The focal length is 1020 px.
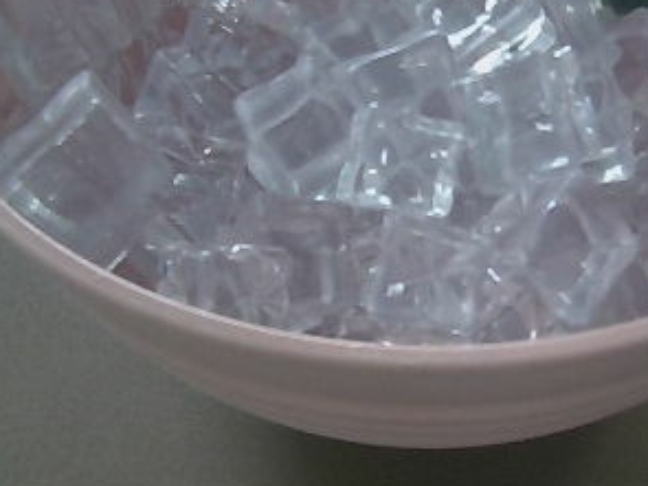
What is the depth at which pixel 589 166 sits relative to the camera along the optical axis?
192 mm

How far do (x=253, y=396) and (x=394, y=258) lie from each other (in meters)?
0.036

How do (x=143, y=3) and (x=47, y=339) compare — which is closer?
(x=143, y=3)

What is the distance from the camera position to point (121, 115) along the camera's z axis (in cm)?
19.9

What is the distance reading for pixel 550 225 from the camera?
186 millimetres

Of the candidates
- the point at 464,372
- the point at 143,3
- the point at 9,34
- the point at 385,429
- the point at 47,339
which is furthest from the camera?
the point at 47,339

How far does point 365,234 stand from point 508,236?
0.086 feet

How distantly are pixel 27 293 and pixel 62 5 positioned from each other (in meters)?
0.081

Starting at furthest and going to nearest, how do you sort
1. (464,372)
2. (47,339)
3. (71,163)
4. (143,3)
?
1. (47,339)
2. (143,3)
3. (71,163)
4. (464,372)

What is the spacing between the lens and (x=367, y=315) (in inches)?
6.98

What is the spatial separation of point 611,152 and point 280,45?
74 mm

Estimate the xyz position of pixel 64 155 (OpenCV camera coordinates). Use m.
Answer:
(-0.045, -0.016, 0.190)

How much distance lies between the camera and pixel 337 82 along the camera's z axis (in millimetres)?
205

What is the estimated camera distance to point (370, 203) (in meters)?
0.188

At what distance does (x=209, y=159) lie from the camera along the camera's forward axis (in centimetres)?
20.2

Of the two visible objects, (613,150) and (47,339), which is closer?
(613,150)

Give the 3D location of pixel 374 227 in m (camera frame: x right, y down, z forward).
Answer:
(0.009, -0.003, 0.189)

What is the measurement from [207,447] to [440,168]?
3.59 inches

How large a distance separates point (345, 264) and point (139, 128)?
0.161 ft

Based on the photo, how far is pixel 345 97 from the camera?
20.4cm

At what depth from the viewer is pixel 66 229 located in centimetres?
18.3

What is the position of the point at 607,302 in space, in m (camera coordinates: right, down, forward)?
(0.051, 0.011, 0.178)

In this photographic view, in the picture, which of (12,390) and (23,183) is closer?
(23,183)
